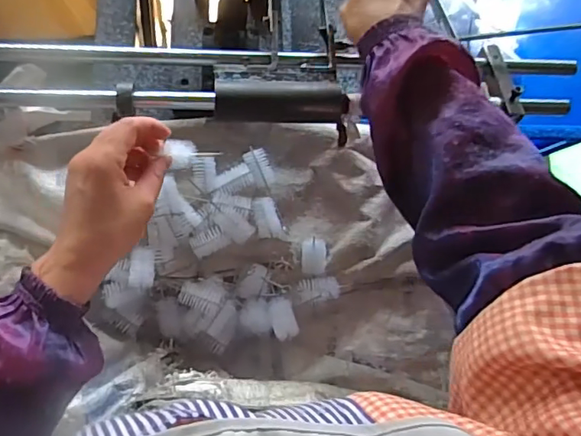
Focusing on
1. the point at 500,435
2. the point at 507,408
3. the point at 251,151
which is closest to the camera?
the point at 500,435

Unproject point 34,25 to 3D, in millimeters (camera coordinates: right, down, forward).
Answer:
(-557, -417, 1058)

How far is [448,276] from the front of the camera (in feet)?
1.320

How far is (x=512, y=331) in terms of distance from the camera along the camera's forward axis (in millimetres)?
316

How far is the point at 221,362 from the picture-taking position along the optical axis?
1.917 feet

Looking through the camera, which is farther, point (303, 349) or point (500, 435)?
point (303, 349)

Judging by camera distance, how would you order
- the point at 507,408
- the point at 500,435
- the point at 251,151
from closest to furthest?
the point at 500,435, the point at 507,408, the point at 251,151

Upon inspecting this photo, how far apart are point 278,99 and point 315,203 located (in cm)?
15.4

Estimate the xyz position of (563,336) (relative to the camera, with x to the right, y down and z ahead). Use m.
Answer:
(0.144, 0.062, 0.309)

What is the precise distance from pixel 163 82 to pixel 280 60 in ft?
0.530

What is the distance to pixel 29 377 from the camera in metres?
0.328

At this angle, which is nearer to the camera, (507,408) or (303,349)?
(507,408)

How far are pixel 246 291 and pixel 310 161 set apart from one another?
162mm

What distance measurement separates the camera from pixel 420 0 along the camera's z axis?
44.9cm

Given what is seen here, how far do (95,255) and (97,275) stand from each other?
16 millimetres

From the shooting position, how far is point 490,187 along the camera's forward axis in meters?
0.380

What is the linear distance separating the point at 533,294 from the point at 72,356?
0.291 metres

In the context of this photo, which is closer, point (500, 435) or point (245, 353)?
point (500, 435)

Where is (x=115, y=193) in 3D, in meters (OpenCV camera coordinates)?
(-0.126, -0.018, 0.363)

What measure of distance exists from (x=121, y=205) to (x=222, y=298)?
0.709 ft

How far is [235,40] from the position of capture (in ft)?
1.906

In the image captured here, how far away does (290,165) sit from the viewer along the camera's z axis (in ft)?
1.973

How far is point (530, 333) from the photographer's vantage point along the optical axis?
30.9cm
